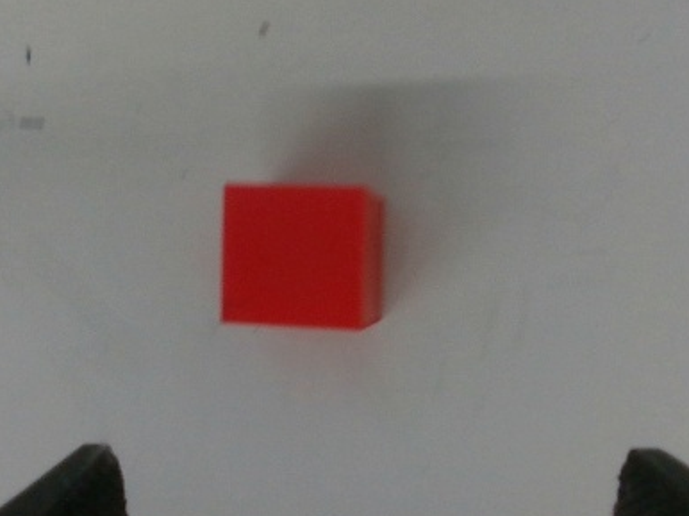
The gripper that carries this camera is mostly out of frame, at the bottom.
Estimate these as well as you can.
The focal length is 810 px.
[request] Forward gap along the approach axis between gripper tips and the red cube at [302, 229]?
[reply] 15.0 centimeters
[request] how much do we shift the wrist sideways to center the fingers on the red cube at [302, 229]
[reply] 1.4 centimeters left
